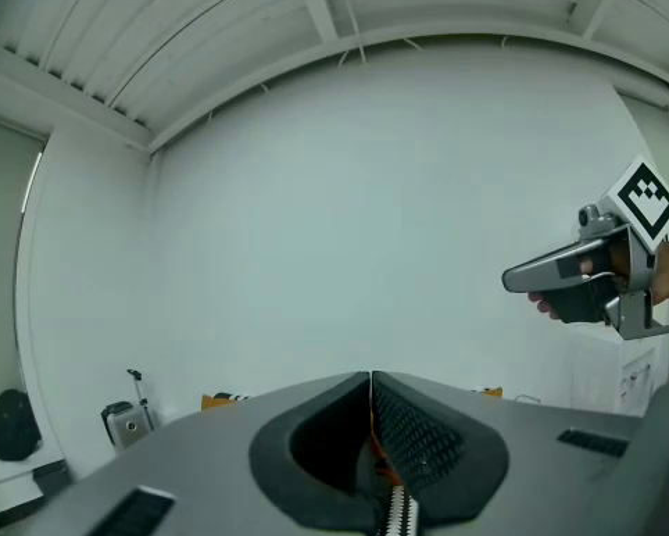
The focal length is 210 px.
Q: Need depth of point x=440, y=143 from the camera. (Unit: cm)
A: 98.3 cm
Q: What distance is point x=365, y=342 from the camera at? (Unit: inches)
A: 40.1 in
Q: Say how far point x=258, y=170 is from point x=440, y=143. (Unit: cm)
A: 117.6 cm
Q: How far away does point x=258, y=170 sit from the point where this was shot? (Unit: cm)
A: 137.5 cm
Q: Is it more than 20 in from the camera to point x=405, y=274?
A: yes
